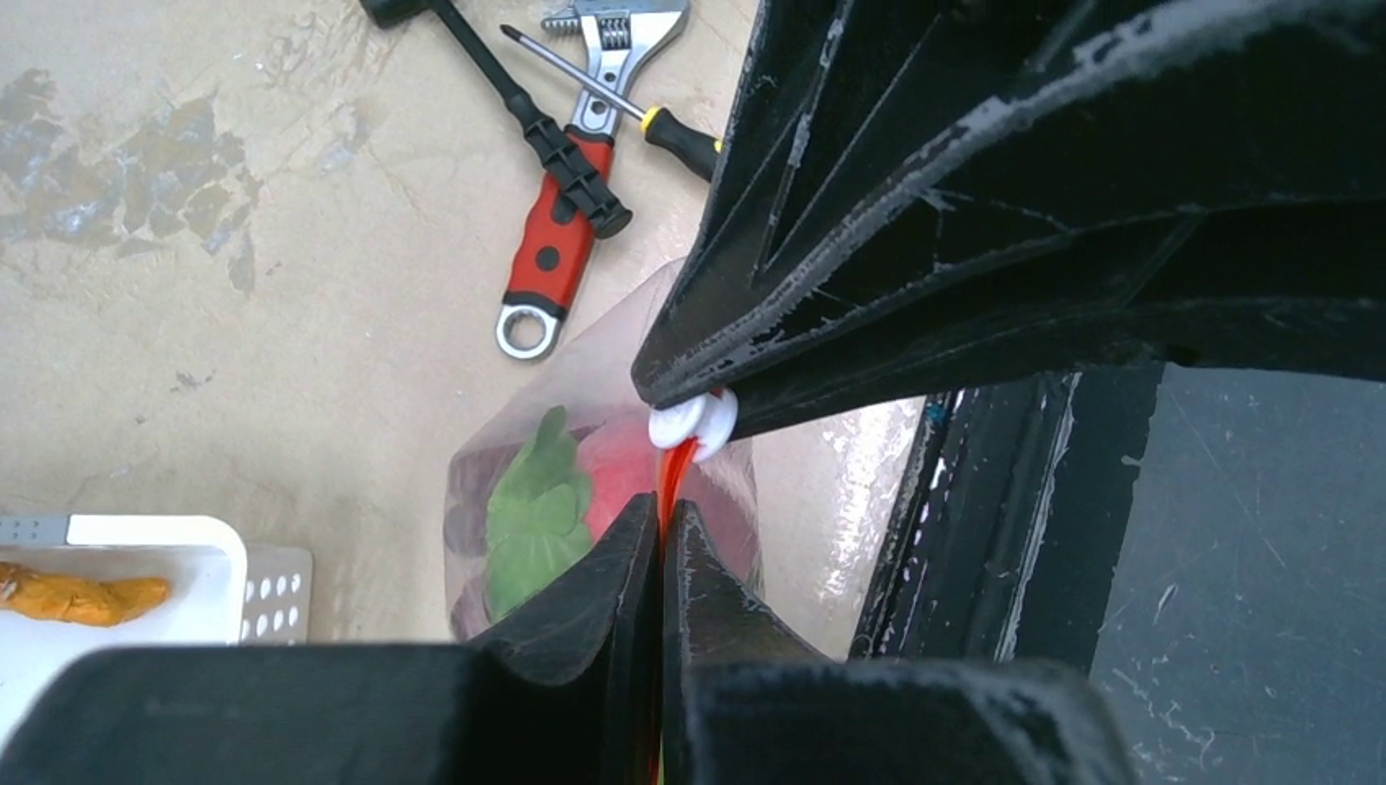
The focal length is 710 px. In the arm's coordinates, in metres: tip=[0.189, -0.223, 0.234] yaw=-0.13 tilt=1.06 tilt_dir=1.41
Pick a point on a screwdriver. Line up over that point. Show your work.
Screwdriver: at (695, 148)
Spot straight below the gripper: (657, 538)
Gap right in the image ≈ 0.016 m
Gap up in the image ≈ 0.210 m
Image right, in the arm's axes = (cos(yaw), sin(yaw)) = (cos(-0.13), sin(-0.13)) = (0.992, -0.130)
Image up, in the arm's axes = (-sin(yaw), cos(yaw)) = (0.130, 0.992)
Move = gap right × image right + gap up × image up = 0.016 × (0.992, -0.130) + 0.210 × (0.130, 0.992) = (0.043, 0.206) m
New position = tip + move = (0.189, -0.223) + (0.043, 0.206) = (0.232, -0.017) m
Length of the move = √(0.043² + 0.206²) = 0.210 m
Lined up to begin with (within 0.02 m)? 0.210 ≥ 0.02, so no
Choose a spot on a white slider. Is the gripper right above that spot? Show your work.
White slider: at (700, 421)
Spot straight below the gripper: (657, 538)
Gap right in the image ≈ 0.005 m
Gap up in the image ≈ 0.015 m
Image right, in the arm's axes = (cos(yaw), sin(yaw)) = (cos(-0.13), sin(-0.13)) = (0.992, -0.130)
Image up, in the arm's axes = (-sin(yaw), cos(yaw)) = (0.130, 0.992)
Move = gap right × image right + gap up × image up = 0.005 × (0.992, -0.130) + 0.015 × (0.130, 0.992) = (0.007, 0.014) m
New position = tip + move = (0.189, -0.223) + (0.007, 0.014) = (0.196, -0.209) m
Length of the move = √(0.007² + 0.014²) = 0.016 m
Lined up (within 0.02 m)? 0.016 < 0.02, so yes
